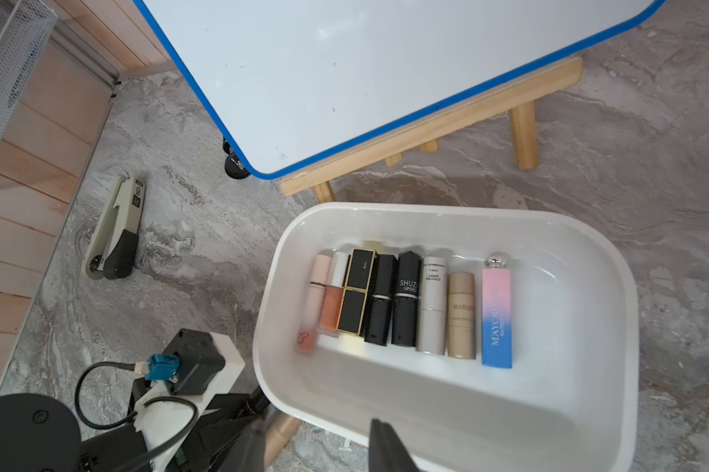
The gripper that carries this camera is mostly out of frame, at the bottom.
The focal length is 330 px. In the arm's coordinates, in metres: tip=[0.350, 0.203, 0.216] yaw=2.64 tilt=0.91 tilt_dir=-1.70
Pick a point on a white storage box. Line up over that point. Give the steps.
White storage box: at (620, 373)
Where the gripper would land: (432, 411)
Gap right in the picture ≈ 0.111 m
Gap up in the picture ≈ 0.023 m
Picture right, in the arm's axes = (cos(yaw), sin(yaw)) = (cos(2.64), sin(2.64)) = (-0.877, 0.481)
Picture up, in the arm's axes = (-sin(yaw), cos(yaw)) = (-0.481, -0.877)
Move = gap right * picture right + gap up * picture up = 0.111 * (-0.877, 0.481) + 0.023 * (-0.481, -0.877) = (-0.108, 0.033) m
Goal = tip + move = (0.350, 0.203) + (-0.108, 0.033) = (0.242, 0.236) m
Distance to move = sqrt((-0.108)^2 + 0.033^2) = 0.113 m
Lined up already (within 0.02 m)? 0.113 >= 0.02, so no
